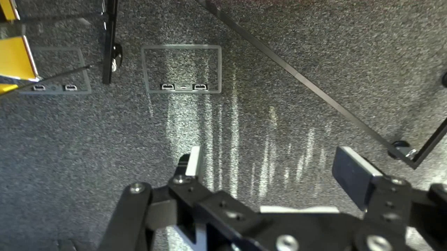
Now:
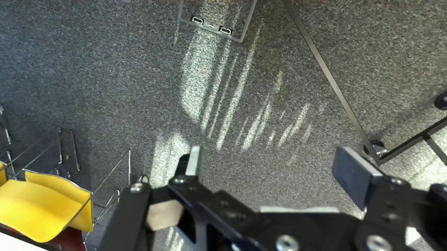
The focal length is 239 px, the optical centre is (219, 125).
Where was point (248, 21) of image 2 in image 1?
[219, 70]
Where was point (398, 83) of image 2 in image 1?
[397, 77]
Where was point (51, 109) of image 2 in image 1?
[42, 225]
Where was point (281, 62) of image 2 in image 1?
[269, 97]
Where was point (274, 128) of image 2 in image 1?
[286, 165]
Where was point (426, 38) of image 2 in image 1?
[406, 25]
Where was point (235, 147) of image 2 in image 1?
[252, 197]
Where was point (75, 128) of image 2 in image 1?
[74, 236]
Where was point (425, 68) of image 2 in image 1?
[419, 54]
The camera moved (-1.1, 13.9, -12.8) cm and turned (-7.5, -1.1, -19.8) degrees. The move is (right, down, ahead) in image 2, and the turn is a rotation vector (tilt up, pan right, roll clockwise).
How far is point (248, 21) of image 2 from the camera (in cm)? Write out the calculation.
Match in image 1: (219, 70)
Lens distortion: small
Without the rotation = (219, 70) rotated by (7.5, 1.1, 19.8) degrees = (248, 41)
Parallax in y = 41 - 21 = 20 px
Pixels from centre = 41 - 125 = -84 px
Depth = (focal length * move down - pixels from centre * move ahead) / parallax = (239 * 13.9 - (-84) * (-12.8)) / 20 = (3322.1 - 1075.2) / 20 = 2246.9 / 20 = 112.3 cm
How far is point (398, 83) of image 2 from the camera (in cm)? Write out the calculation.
Match in image 1: (397, 77)
Lens distortion: small
Without the rotation = (397, 77) rotated by (7.5, 1.1, 19.8) degrees = (419, 110)
Parallax in y = 110 - 83 = 27 px
Pixels from centre = 110 - 125 = -15 px
Depth = (focal length * move down - pixels from centre * move ahead) / parallax = (239 * 13.9 - (-15) * (-12.8)) / 27 = (3322.1 - 192) / 27 = 3130.1 / 27 = 115.9 cm
